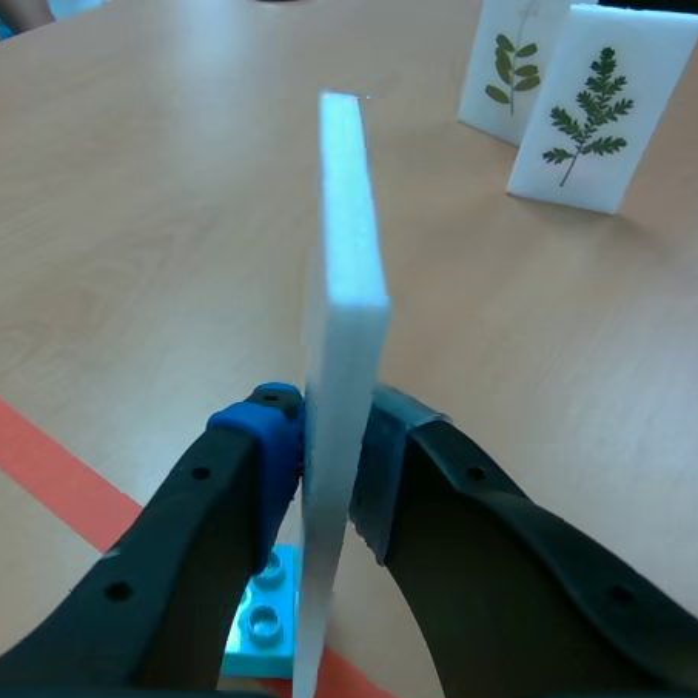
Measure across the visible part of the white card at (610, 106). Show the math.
Physical size ≈ 5.6 cm
Endpoints: (544, 82), (657, 123)
Size in pixels = √((657 − 544)² + (123 − 82)²) = 120 px
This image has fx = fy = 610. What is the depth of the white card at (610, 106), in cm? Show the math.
Distance from the camera = focal length × physical size ÷ size in pixels = 610 × 5.6 ÷ 120 = 28.5 cm
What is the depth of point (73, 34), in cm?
43.4
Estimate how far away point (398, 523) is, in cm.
10.3
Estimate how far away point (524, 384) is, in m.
0.228
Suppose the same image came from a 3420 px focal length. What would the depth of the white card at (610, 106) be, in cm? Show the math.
Distance from the camera = focal length × physical size ÷ size in pixels = 3420 × 5.6 ÷ 120 = 159.6 cm
